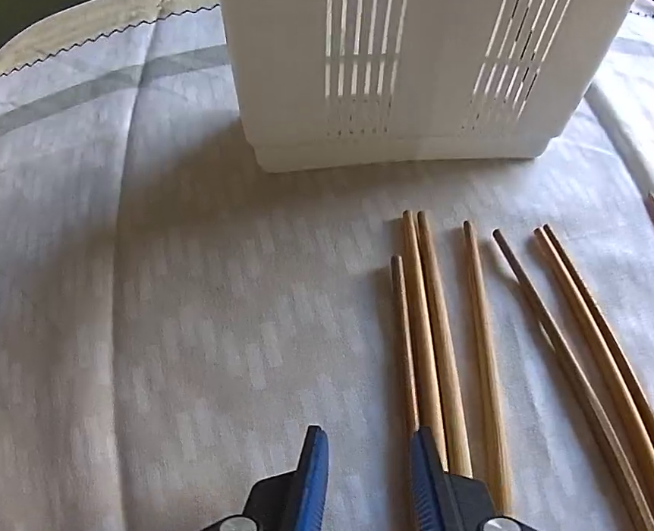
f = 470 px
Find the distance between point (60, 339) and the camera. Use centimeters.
15.9 cm.

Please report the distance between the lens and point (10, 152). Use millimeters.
213 mm.

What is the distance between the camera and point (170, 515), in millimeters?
128 mm.

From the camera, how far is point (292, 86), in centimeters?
15.2 cm.

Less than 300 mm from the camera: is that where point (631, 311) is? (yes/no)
Yes.

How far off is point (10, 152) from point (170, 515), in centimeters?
21.0 cm.

